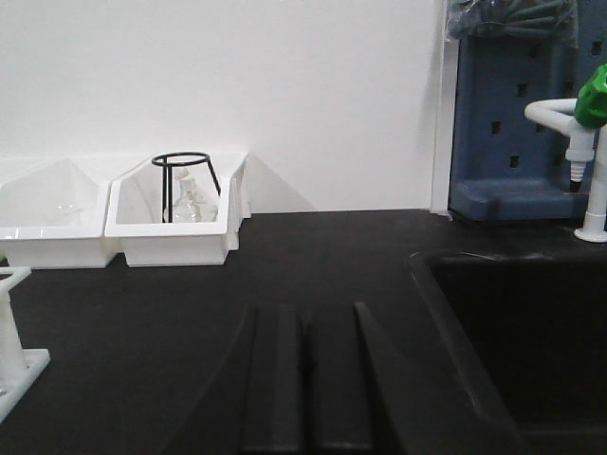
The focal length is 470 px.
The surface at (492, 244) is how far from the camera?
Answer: Maybe 67.0 centimetres.
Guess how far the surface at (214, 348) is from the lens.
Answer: The depth is 45.6 centimetres.
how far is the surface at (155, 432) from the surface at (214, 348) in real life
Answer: approx 10.8 centimetres
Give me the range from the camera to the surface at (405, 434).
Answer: I'd say 6.6 centimetres.
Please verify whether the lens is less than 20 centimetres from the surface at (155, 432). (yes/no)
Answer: no
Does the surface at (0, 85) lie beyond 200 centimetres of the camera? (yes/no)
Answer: no
